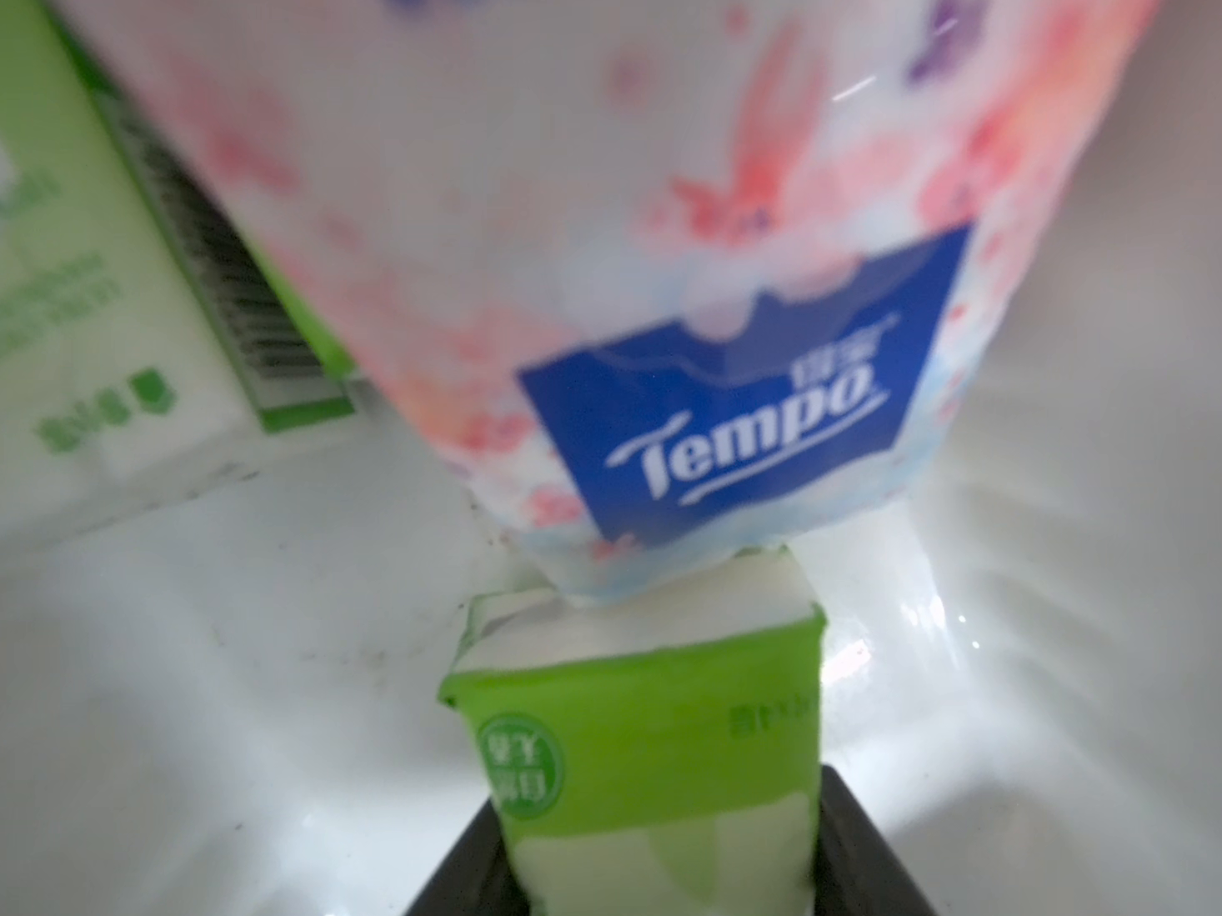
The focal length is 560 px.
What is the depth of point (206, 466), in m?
0.065
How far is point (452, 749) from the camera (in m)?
0.105
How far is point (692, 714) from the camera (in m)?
0.067
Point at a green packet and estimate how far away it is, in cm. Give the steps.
Pixel: (637, 711)
Opposite edges: (484, 766), (818, 766)
Size in pixels = 818 − 484 = 334 px
Physical size ≈ 4.1 cm
Distance from the camera = focal length × physical size / size in pixels = 560 × 4.1 / 334 = 6.9 cm
